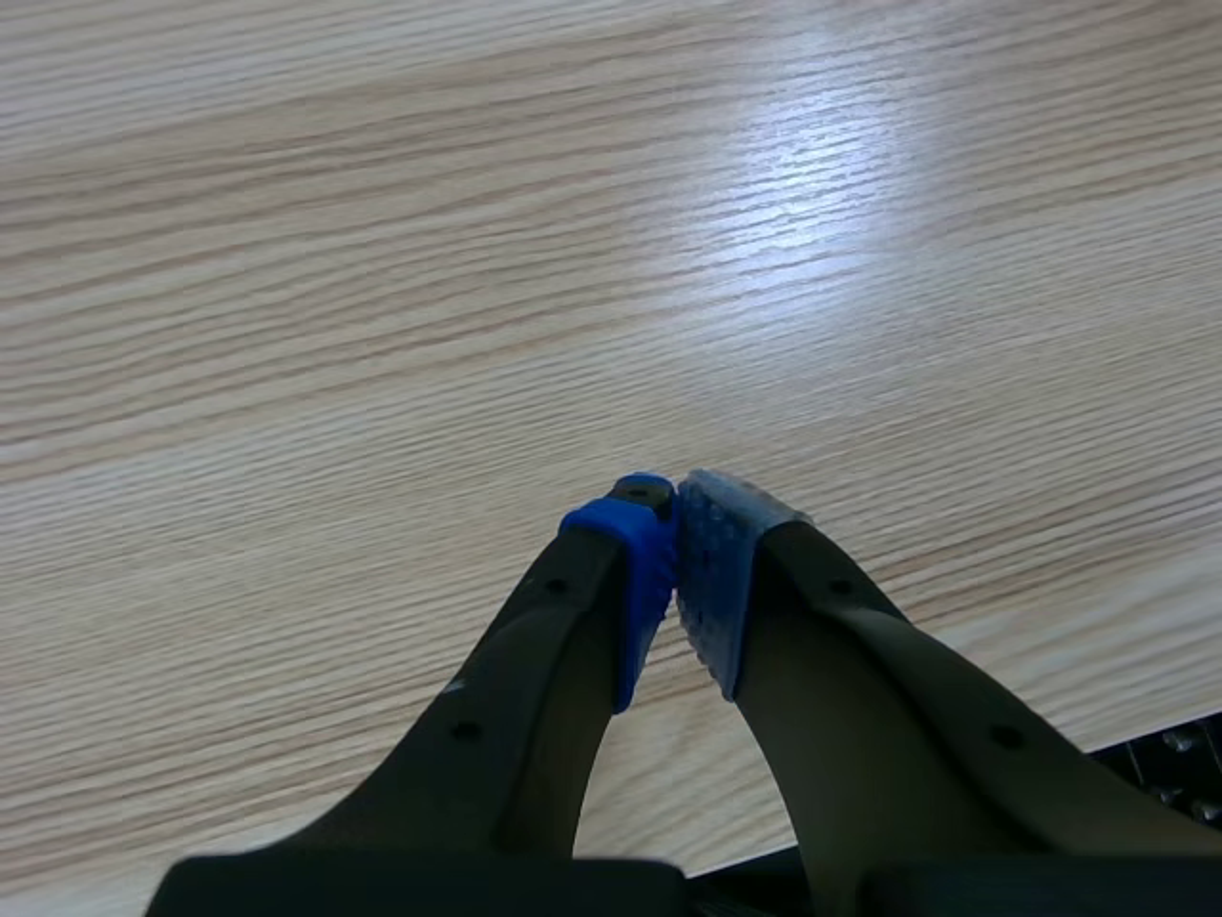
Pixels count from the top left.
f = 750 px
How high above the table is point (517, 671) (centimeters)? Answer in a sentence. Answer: Relative to the table, the height of point (517, 671) is 9.0 cm.
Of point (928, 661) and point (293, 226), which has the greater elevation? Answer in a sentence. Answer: Of point (928, 661) and point (293, 226), point (928, 661) is higher.
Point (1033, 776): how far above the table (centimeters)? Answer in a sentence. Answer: Relative to the table, the height of point (1033, 776) is 10.5 cm.
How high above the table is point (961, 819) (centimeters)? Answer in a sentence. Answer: Point (961, 819) is 10.3 cm above the table.
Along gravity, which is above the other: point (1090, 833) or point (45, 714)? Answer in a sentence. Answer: The one that's higher is point (1090, 833).
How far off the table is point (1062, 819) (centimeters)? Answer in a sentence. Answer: Point (1062, 819) is 11.0 cm above the table.
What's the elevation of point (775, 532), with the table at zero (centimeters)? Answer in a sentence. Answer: Measured up from the table, point (775, 532) is at 6.7 cm.
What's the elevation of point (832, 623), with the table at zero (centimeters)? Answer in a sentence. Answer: Point (832, 623) is 8.3 cm above the table.
